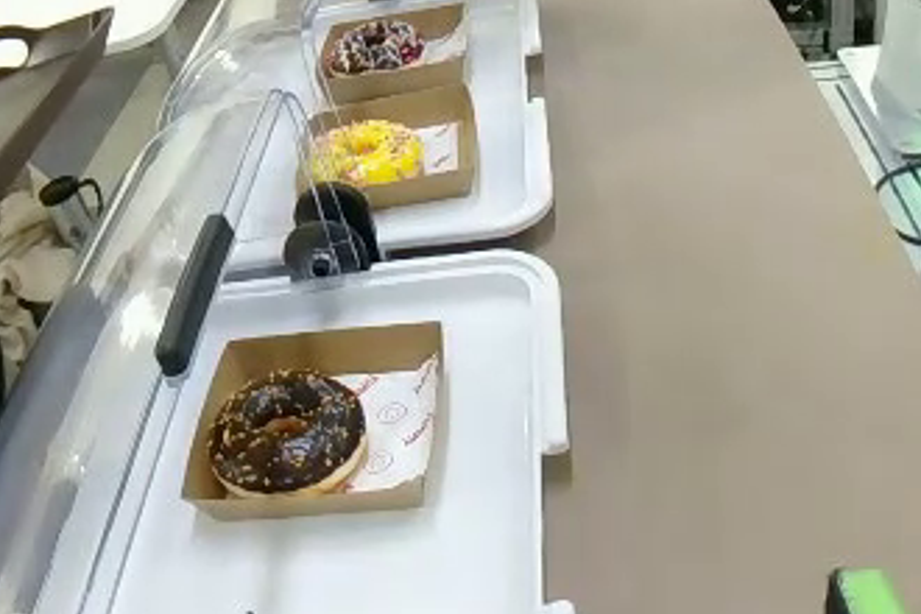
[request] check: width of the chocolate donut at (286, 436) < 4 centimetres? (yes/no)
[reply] no
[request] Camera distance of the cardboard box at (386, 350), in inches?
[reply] 24.7 inches
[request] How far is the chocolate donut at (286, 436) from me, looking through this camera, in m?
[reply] 0.569 metres
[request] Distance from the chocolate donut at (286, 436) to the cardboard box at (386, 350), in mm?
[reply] 93 millimetres
